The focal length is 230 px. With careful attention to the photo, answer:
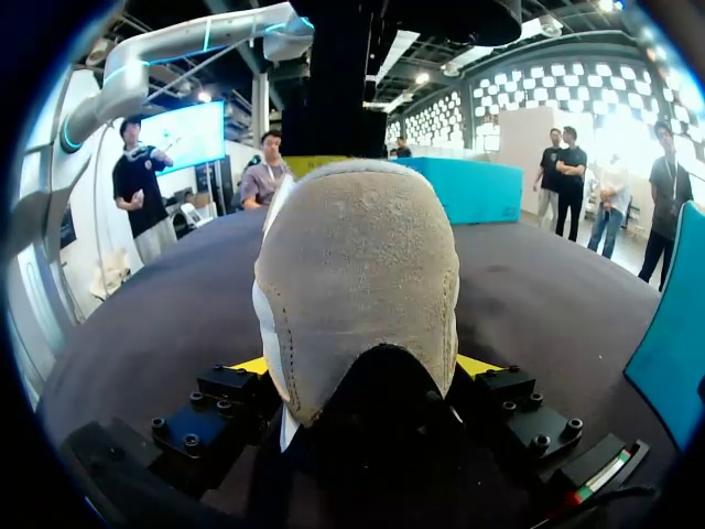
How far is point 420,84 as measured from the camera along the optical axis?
5.017 m

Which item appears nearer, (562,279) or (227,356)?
(227,356)

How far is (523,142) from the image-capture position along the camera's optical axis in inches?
146.63

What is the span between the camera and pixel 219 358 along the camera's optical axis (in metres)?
0.144

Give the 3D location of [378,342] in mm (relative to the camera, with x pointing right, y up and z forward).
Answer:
(3, -21, 65)

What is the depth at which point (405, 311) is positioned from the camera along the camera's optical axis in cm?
6.6

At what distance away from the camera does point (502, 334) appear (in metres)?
0.158

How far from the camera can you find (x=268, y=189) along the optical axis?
5.118ft

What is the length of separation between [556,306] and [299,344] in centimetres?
24.4

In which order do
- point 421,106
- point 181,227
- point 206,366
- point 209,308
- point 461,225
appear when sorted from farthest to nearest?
point 421,106
point 181,227
point 461,225
point 209,308
point 206,366

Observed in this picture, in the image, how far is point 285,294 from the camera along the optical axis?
66 millimetres

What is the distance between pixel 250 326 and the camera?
18.3cm

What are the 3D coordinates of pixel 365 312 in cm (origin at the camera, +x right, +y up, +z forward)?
(-0.1, -1.2, 6.5)

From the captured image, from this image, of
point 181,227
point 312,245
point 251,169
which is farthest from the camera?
point 181,227

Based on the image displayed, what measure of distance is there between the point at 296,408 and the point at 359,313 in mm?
42

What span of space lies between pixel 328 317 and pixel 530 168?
18.470 ft

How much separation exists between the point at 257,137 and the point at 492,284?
6.300m

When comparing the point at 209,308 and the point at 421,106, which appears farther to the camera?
the point at 421,106

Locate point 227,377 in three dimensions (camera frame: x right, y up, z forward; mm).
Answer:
(-54, -41, 71)

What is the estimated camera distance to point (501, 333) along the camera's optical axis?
0.522 feet

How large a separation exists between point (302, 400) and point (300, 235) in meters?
0.054

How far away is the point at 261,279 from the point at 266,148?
6.297 ft

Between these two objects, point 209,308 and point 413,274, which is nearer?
point 413,274
